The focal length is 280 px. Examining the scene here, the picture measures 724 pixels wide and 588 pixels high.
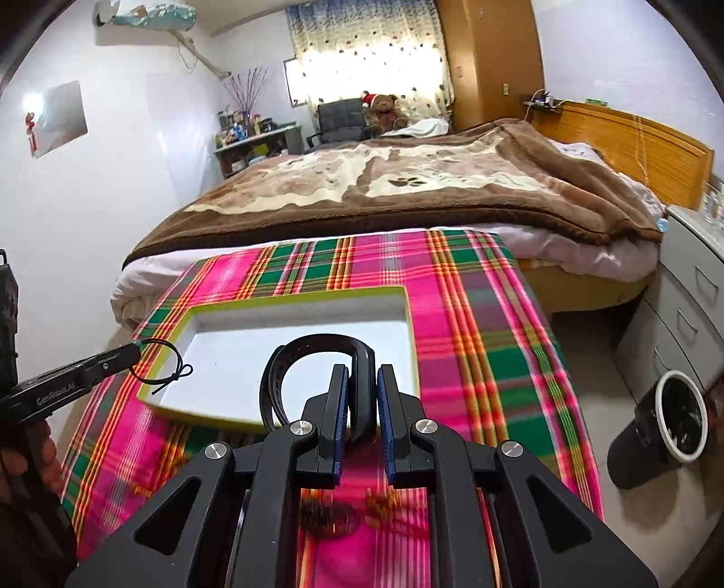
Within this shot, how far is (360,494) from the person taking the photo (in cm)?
16.5

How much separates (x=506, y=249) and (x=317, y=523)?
401mm

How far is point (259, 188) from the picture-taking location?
3.300ft

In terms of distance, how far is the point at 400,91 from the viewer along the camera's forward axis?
1.99 m

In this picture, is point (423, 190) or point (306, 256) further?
point (423, 190)

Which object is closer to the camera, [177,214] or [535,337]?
[535,337]

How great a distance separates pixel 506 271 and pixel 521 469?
32.5 centimetres

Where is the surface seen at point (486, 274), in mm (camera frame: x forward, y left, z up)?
(329, -161, 38)

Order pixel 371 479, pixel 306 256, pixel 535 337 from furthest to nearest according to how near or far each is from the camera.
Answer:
pixel 306 256 → pixel 535 337 → pixel 371 479

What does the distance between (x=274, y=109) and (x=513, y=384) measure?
114.99 inches

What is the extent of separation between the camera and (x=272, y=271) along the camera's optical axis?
418 millimetres

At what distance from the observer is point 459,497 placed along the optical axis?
46mm

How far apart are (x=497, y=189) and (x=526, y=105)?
1441 mm

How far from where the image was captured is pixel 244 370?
0.27 m

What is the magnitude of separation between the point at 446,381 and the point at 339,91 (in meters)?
2.75

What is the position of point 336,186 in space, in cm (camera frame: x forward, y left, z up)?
(91.5, 8.3, 41.1)

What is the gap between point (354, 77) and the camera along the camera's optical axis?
1.94 metres

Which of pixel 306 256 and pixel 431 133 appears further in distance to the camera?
pixel 431 133

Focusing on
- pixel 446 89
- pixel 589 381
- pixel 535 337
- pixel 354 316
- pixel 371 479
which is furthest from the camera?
pixel 446 89

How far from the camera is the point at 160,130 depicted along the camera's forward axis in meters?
1.31

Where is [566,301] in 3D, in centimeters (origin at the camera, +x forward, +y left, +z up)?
(58.5, -54.0, 0.6)

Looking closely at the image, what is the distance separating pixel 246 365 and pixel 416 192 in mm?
732

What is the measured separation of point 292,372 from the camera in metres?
0.26
